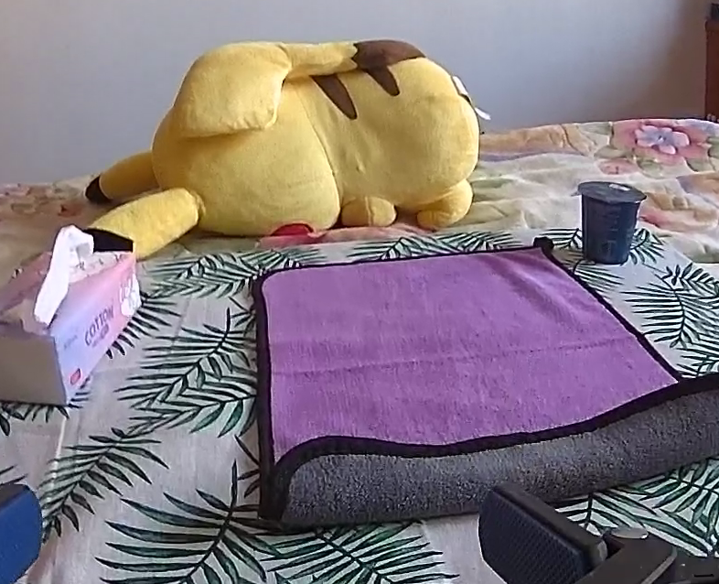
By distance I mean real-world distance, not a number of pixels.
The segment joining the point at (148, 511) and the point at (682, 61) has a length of 197.0cm.
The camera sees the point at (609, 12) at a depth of 169.5cm.
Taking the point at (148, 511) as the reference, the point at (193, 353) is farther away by 16.0cm.
